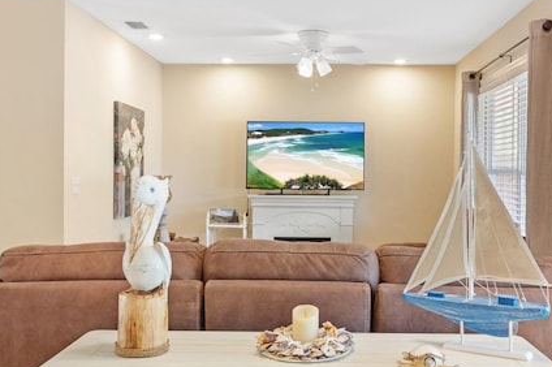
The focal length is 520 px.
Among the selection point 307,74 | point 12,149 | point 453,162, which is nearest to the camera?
point 12,149

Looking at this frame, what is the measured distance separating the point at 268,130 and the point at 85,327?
4377mm

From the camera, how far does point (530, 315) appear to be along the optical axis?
4.79 ft

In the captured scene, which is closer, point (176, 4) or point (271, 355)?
point (271, 355)

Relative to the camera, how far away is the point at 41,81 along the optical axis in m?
3.87

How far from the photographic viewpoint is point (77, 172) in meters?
4.08

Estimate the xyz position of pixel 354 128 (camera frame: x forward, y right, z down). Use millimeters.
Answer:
(5968, 922, -645)

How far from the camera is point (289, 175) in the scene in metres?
6.04

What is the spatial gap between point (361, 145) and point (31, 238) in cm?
356

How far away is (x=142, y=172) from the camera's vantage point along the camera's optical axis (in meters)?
5.56

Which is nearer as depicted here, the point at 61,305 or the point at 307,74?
the point at 61,305

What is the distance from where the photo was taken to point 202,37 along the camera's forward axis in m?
4.94

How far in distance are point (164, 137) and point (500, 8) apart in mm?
4014

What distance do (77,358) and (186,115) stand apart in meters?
5.00

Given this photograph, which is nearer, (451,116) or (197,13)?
(197,13)

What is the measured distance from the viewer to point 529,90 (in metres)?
3.37

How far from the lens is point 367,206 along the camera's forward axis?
6.13 meters

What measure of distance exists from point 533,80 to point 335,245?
218 cm

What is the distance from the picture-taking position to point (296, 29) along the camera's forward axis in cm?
457

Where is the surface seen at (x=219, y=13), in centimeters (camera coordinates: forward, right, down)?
(417, -45, -136)

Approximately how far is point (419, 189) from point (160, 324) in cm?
497

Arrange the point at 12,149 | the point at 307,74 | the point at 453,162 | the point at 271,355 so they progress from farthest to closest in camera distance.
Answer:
the point at 453,162, the point at 307,74, the point at 12,149, the point at 271,355

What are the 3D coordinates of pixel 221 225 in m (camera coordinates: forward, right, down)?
(5.98, -0.61, 0.48)
